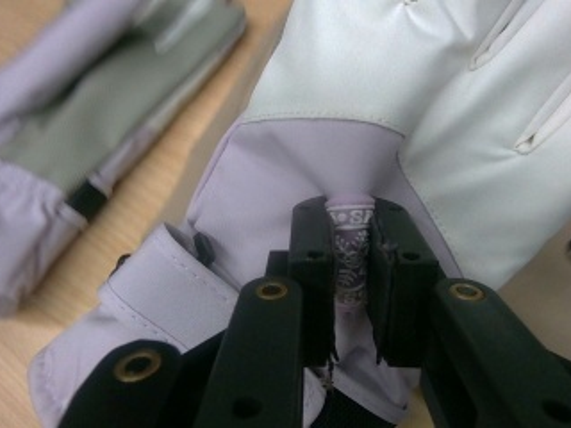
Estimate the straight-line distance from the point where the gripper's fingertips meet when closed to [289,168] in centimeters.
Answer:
2.4

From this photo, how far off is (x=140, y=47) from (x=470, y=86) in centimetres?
19.2

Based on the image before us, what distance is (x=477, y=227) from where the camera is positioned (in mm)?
131

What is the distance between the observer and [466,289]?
7.1cm

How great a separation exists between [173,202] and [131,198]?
0.024 m

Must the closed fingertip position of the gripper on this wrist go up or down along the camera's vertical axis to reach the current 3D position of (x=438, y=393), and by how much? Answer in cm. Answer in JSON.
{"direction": "down", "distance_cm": 2.6}

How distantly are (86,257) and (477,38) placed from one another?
19.9cm

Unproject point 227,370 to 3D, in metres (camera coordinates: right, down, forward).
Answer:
(-0.008, 0.021, 0.053)

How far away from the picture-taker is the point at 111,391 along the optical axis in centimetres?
5.3

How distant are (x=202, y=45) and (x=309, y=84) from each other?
16.5 cm

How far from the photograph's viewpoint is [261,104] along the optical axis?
0.370ft

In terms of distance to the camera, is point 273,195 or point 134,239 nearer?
point 273,195

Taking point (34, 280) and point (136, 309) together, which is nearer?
point (136, 309)

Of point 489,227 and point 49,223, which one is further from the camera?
point 49,223

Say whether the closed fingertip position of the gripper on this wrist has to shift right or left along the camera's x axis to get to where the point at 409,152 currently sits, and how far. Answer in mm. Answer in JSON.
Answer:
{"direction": "right", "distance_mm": 24}

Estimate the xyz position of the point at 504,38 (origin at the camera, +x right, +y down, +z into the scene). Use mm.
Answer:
(62, -50, 105)

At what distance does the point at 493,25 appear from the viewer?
0.347ft

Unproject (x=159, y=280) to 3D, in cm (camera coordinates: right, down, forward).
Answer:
(-3.3, 1.8, 10.4)

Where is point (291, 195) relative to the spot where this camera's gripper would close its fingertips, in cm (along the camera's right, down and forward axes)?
(-1.3, -1.2, 0.4)

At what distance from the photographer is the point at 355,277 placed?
0.100 m

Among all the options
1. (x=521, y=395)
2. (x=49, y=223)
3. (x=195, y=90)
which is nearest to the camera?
(x=521, y=395)

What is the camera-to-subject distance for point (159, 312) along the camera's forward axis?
4.01 inches

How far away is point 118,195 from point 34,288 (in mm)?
61

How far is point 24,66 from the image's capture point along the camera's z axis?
0.674 ft

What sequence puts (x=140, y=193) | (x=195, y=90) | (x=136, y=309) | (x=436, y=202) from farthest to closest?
(x=195, y=90)
(x=140, y=193)
(x=436, y=202)
(x=136, y=309)

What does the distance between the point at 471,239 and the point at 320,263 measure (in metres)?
0.083

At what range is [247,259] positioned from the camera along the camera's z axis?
5.08 inches
